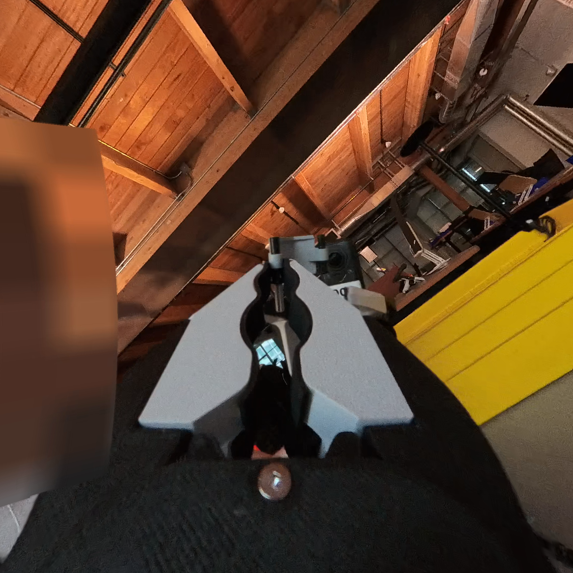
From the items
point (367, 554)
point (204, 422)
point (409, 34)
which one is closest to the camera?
point (367, 554)

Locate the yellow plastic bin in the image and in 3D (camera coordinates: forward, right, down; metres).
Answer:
(504, 296), at (0.266, 0.203, 0.010)

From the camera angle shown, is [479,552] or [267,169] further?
[267,169]

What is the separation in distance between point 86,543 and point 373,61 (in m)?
3.744

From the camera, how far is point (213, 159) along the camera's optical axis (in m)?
3.216

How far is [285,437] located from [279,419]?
1.229 ft

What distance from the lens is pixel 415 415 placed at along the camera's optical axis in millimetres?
66

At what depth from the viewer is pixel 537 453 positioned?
0.666ft

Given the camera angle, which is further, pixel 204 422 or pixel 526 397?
pixel 526 397

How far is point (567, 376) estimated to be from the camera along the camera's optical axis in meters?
0.253

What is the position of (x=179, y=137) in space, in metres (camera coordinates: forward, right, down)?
(2.989, -1.171, -1.610)

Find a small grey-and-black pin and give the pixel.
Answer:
(275, 260)

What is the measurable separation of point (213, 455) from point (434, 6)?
13.076 ft

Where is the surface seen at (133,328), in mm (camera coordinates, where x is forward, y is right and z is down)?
(3994, -2235, 609)

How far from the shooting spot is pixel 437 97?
5.019 metres

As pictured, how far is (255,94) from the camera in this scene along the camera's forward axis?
3060 millimetres

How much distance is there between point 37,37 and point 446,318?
2.828 meters

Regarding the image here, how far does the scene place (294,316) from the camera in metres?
0.109

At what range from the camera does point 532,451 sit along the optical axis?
207mm
